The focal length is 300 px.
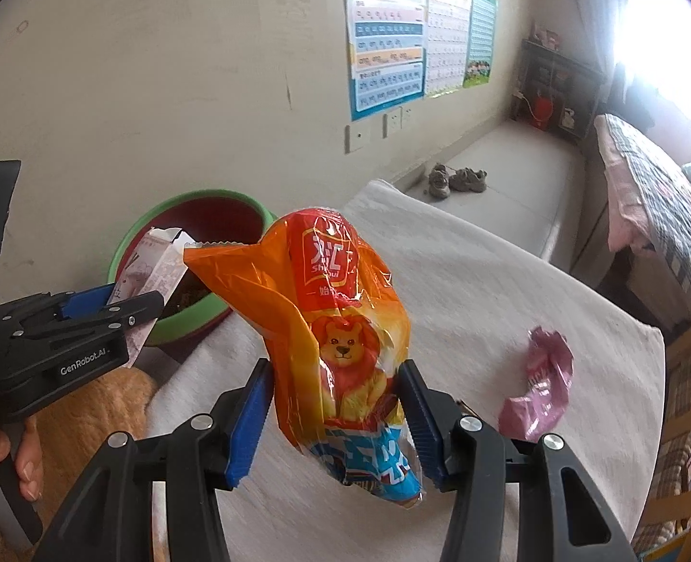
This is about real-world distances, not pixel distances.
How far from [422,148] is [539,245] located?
600 mm

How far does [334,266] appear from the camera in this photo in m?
0.117

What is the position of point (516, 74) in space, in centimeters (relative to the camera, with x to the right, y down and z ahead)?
(130.3, -156.8, 154.0)

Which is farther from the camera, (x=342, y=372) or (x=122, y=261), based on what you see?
(x=122, y=261)

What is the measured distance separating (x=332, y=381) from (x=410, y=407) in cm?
2.9

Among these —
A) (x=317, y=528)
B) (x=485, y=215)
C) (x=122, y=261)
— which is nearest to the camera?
(x=317, y=528)

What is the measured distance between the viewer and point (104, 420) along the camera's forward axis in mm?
160

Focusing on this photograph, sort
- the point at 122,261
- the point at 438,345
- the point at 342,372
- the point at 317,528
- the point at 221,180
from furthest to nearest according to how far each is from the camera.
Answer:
1. the point at 221,180
2. the point at 122,261
3. the point at 438,345
4. the point at 317,528
5. the point at 342,372

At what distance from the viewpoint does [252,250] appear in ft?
0.360

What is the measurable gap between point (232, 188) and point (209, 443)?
589 millimetres

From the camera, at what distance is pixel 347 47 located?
54.8 cm

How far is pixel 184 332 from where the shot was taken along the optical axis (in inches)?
9.82

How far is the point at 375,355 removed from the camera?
4.14 inches

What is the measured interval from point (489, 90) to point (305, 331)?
1.849 m

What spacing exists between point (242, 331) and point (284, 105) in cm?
49.9

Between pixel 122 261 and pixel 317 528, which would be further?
pixel 122 261

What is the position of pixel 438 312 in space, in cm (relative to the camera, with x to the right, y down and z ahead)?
(9.4, 3.2, 28.6)

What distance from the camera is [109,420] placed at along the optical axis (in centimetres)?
16.4

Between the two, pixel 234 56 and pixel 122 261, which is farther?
pixel 234 56

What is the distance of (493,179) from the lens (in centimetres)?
122.1

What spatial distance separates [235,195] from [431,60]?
0.903m

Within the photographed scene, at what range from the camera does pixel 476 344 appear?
263 mm

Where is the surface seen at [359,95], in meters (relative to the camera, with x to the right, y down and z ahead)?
(0.042, -0.495, 0.677)
